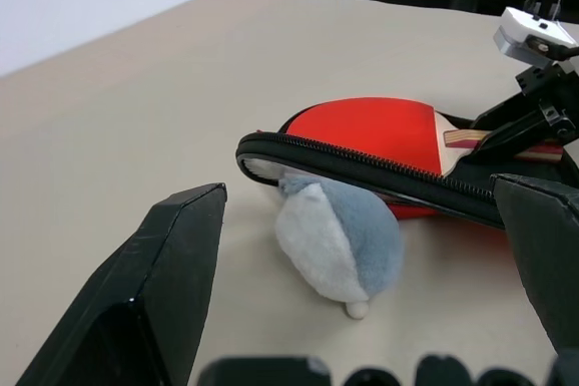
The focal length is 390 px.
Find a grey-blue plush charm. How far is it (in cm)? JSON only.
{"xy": [337, 231], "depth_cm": 21.2}
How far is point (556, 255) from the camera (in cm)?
7.7
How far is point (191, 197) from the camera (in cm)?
8.5
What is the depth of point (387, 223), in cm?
22.4
